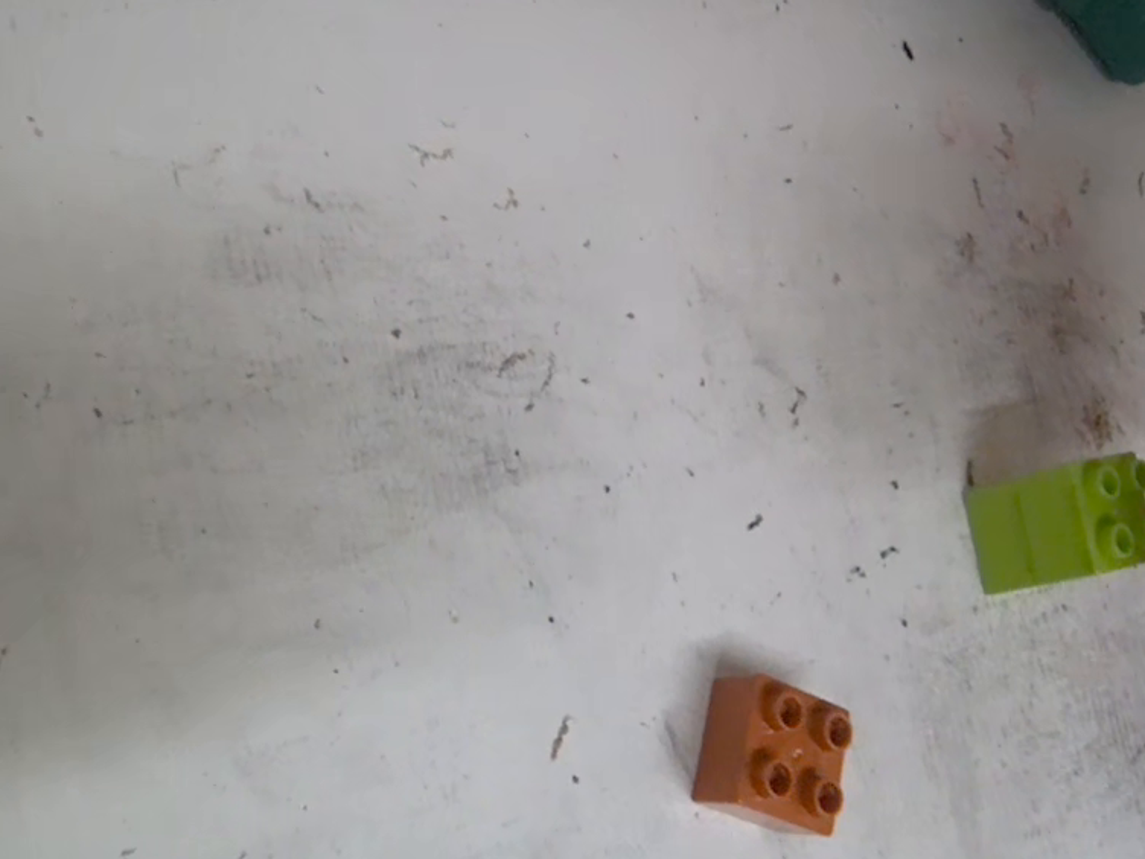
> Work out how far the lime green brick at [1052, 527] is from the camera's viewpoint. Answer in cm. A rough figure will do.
31 centimeters
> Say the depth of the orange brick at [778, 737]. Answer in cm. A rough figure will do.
26 centimeters
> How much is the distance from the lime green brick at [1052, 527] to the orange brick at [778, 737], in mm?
123 millimeters
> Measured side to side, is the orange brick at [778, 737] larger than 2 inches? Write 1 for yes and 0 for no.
0
